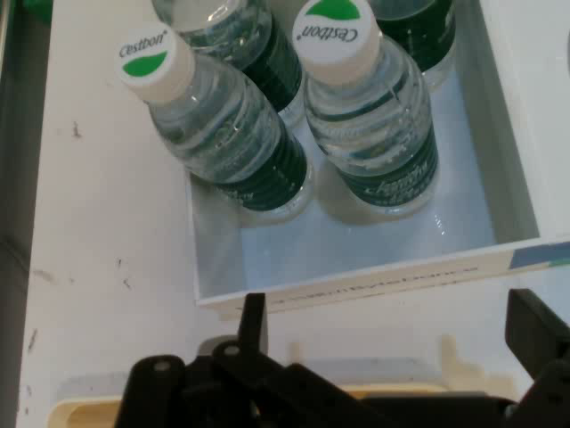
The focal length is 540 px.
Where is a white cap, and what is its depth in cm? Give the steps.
Position in the image: (337, 35)
Edge pixels: (294, 42), (379, 42)
Span in pixels = 379 - 294 = 85 px
True span ≈ 3.2 cm
Distance = focal length * true span / span in pixels = 540 * 3.2 / 85 = 20.3 cm
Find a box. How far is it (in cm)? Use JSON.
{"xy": [484, 227], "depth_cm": 35.2}
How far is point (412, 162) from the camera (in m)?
0.28
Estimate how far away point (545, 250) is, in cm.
28.4
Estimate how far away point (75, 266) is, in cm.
45.7
